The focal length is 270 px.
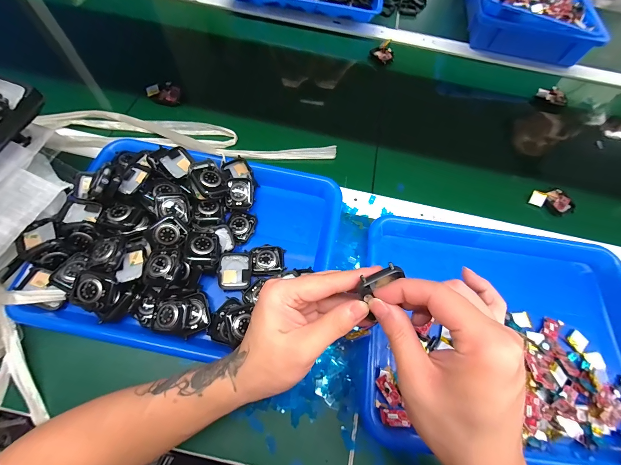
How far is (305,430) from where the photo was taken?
0.915 feet

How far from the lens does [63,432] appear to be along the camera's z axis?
21.6 cm

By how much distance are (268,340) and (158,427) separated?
11.1cm

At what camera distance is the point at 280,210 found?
379 millimetres

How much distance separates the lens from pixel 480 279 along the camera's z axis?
0.696 ft

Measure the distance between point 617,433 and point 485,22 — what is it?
2.197 feet

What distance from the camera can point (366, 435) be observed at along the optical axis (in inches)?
11.02

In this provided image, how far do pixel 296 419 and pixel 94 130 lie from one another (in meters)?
0.51

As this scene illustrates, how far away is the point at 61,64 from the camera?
0.76 m

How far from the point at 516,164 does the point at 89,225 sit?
67.03 inches

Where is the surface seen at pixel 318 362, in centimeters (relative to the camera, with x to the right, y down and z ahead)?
(0.9, 14.7, 30.4)

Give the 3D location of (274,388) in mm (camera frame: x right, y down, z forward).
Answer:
(-26, 114, 197)

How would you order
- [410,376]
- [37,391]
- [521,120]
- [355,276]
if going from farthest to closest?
1. [521,120]
2. [37,391]
3. [355,276]
4. [410,376]

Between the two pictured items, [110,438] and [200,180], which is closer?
[110,438]

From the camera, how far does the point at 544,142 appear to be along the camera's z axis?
1034 millimetres

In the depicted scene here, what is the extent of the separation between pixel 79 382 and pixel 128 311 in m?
0.09

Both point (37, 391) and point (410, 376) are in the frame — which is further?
point (37, 391)

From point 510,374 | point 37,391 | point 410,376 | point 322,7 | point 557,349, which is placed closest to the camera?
point 510,374

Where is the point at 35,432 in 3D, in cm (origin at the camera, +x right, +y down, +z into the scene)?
(-22.8, 16.6, 22.4)

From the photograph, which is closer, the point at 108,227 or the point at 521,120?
the point at 108,227

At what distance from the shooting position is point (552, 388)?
0.29m

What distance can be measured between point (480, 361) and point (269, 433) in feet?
0.76

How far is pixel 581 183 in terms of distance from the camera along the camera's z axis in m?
1.12
